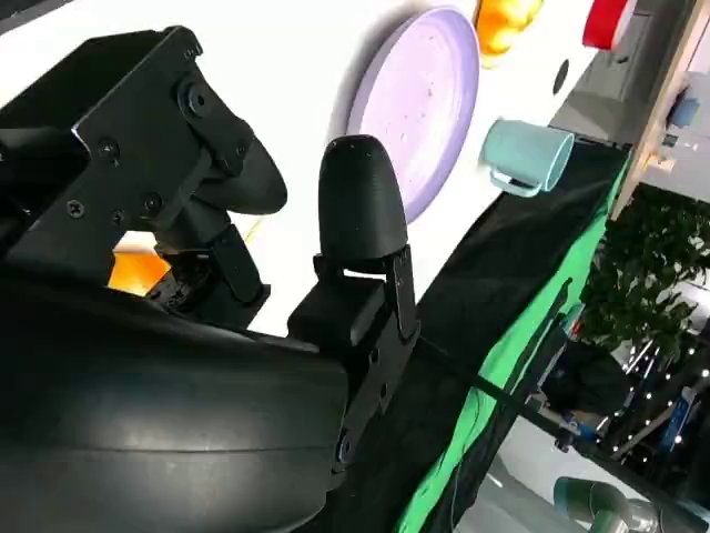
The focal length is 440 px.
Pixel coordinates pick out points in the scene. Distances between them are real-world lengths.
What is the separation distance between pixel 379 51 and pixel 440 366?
65.2cm

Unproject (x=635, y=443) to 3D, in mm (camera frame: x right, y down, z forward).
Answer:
(2935, 1817, 4511)

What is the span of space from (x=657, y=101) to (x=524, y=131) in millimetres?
1675

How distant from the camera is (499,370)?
0.897 m

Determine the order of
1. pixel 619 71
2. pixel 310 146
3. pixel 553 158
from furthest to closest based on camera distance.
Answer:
pixel 619 71
pixel 553 158
pixel 310 146

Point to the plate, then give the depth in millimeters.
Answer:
[426,101], 402 millimeters

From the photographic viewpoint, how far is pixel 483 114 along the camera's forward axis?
0.528m

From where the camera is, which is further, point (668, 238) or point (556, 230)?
point (668, 238)

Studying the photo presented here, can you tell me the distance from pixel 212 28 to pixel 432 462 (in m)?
0.771

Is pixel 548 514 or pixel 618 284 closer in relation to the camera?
pixel 548 514

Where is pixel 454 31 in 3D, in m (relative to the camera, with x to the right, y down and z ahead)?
(0.085, -0.206, 0.372)

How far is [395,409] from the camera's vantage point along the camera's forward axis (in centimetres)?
82.6

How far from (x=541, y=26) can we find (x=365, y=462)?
29.46 inches

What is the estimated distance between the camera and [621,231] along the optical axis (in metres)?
3.928

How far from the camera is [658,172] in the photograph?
2.338 metres

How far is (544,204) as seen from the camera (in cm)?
100.8

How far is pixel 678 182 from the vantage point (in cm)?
231.0

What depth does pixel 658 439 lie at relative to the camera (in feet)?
14.442
